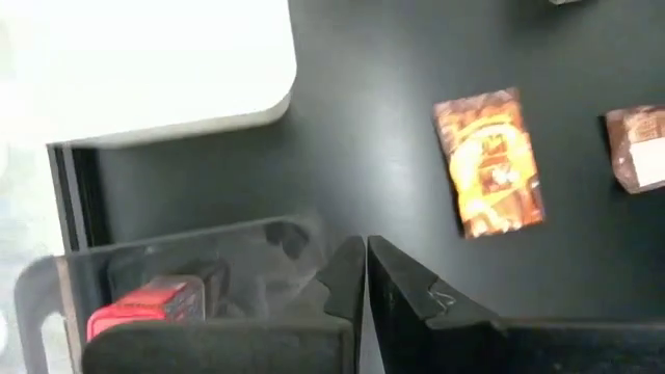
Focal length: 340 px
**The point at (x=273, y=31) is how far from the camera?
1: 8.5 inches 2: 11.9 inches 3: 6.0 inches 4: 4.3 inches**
1

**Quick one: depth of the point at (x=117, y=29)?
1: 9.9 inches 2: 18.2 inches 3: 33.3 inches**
1

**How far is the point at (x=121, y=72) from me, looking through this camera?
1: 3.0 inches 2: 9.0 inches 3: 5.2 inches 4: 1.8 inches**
2

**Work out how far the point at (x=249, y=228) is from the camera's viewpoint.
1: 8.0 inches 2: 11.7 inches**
2

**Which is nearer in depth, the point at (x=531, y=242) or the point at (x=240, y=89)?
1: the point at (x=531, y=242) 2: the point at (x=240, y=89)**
2

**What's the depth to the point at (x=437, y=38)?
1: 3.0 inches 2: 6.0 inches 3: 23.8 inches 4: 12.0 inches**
4

